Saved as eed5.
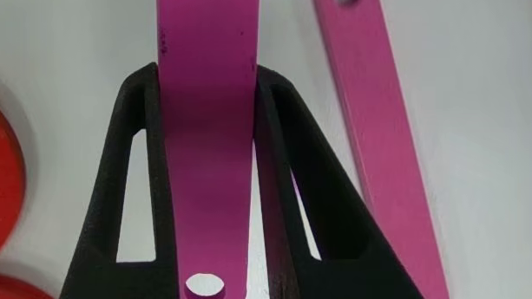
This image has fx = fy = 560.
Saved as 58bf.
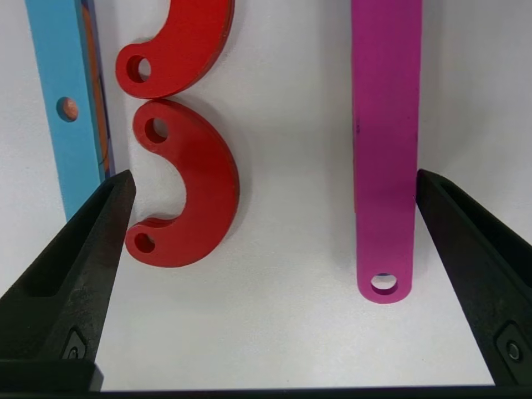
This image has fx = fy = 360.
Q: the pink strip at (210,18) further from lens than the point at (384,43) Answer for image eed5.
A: Nope.
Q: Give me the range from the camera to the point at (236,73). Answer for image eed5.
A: Estimated at 11.7 cm.
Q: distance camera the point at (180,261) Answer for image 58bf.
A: That's 15.4 cm.
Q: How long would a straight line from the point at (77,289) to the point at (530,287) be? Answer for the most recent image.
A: Roughly 9.8 cm.
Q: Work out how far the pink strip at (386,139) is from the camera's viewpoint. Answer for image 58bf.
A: 12.1 cm, roughly.
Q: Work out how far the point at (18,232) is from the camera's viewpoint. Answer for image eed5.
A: Somewhere near 17.3 cm.
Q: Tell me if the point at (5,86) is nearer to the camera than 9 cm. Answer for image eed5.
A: Nope.
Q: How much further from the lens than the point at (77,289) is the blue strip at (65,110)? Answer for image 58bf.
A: 6.2 cm behind.
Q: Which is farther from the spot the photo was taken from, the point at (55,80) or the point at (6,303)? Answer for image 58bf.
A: It would be the point at (55,80).
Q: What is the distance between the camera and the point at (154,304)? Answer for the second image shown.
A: About 17.5 cm.
